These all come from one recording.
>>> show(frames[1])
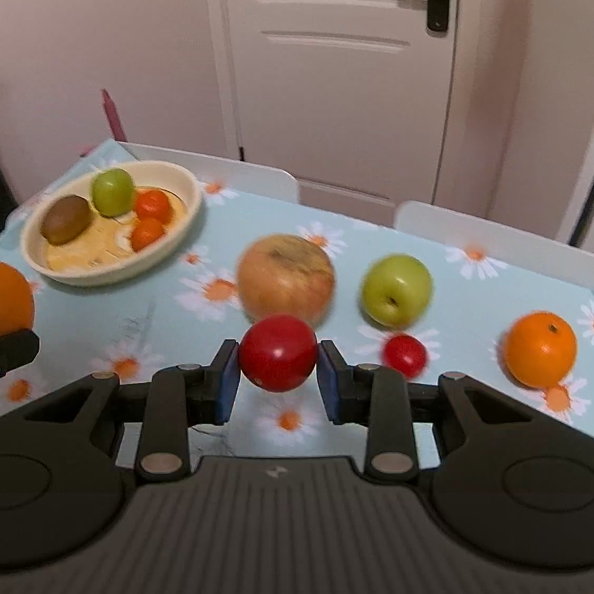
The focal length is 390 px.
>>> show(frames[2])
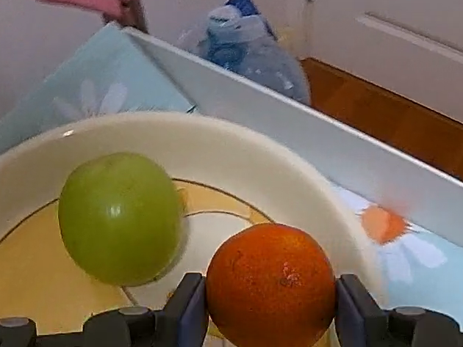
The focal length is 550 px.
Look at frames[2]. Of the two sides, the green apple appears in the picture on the left.
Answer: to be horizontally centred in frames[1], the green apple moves left.
